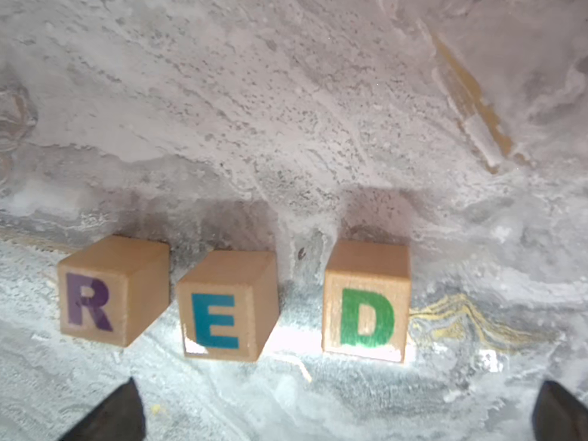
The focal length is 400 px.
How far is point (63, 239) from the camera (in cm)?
18.5
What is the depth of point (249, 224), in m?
0.169
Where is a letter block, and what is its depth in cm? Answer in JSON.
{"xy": [369, 269], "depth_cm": 13.9}
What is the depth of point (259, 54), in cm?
15.5
